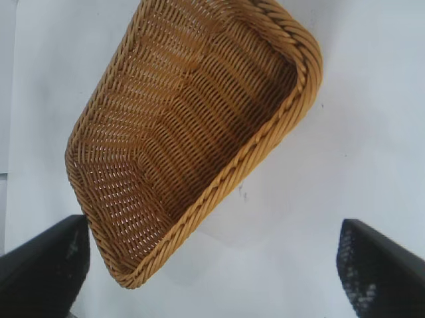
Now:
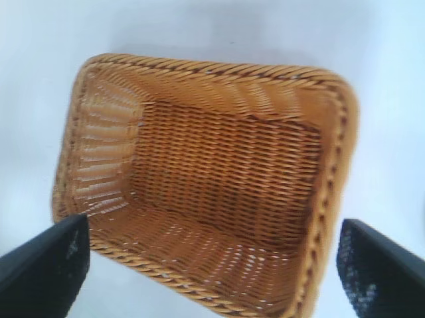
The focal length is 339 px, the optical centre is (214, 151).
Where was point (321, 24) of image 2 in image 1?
out of view
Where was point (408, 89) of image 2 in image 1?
out of view
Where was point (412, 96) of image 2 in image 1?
out of view
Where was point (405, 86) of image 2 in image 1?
out of view
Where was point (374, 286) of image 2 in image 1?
on the gripper
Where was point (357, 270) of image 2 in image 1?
on the gripper
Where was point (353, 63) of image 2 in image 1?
out of view
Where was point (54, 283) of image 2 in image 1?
on the gripper
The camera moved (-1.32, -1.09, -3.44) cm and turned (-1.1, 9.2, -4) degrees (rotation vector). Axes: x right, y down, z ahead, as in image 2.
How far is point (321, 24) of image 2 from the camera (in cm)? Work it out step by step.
Match in image 1: out of view, so can't triangulate
Estimated depth ≈ 32.1 cm
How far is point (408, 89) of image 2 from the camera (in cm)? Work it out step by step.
Match in image 1: out of view, so can't triangulate
Estimated depth ≈ 28.6 cm
